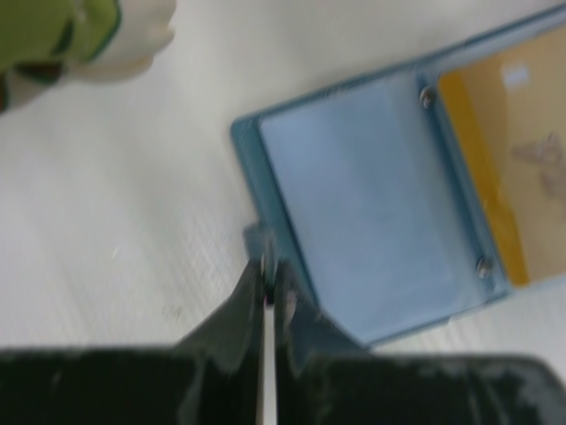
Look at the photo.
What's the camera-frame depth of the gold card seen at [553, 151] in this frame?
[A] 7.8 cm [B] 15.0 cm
B
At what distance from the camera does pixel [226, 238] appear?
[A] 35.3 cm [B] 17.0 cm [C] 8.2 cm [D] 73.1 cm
B
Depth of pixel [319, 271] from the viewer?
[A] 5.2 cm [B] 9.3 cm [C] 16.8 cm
C
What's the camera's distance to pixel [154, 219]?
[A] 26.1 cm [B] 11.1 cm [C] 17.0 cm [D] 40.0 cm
C
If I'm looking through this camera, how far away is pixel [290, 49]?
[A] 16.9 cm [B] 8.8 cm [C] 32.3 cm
A
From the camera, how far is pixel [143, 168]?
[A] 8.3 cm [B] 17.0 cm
B
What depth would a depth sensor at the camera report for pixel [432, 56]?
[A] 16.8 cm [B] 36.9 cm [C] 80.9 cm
A
